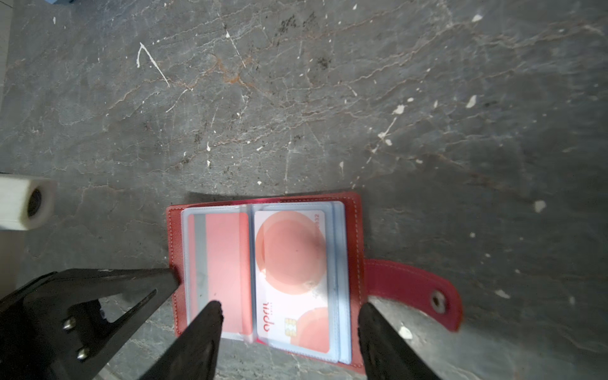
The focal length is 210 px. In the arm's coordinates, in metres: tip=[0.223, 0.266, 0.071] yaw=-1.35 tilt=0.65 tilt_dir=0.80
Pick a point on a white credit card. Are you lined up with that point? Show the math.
White credit card: pixel (289, 260)
Where the gripper would land if lowered straight down: (315, 279)
Offset right in the picture ≈ -0.017 m
Offset up in the picture ≈ 0.010 m
Picture right, in the arm's axes = (cos(yaw), sin(yaw)) = (cos(-1.35), sin(-1.35)) = (0.219, -0.976)
Picture up, in the arm's axes = (-sin(yaw), cos(yaw)) = (0.976, 0.219)
Move = offset right · picture right + offset up · picture up = -0.017 · (0.219, -0.976) + 0.010 · (0.976, 0.219) = (0.006, 0.019) m
Target = tip + move = (0.223, 0.266) + (0.006, 0.019) = (0.229, 0.285) m
Length of the move = √(0.006² + 0.019²) = 0.01992 m
Lined up (within 0.02 m)? 0.01992 < 0.02, so yes
